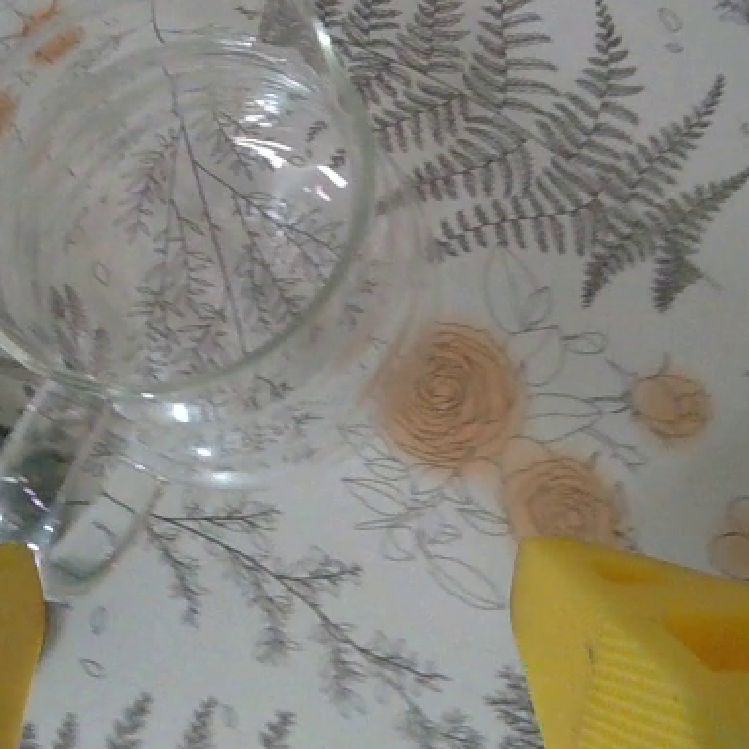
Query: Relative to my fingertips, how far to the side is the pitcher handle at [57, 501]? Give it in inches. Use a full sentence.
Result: In the left-right direction, the pitcher handle at [57, 501] is displaced from the claw by 2.4 in to the left.
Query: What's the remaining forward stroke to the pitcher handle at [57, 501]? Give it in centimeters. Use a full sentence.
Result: Depth-wise, along the approach, the pitcher handle at [57, 501] lies in front of the fingers by 10.1 cm.
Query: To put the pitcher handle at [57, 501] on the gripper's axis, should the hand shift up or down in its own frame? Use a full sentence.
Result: For pointing at the pitcher handle at [57, 501], the required vertical shift in gripper coordinates is down.
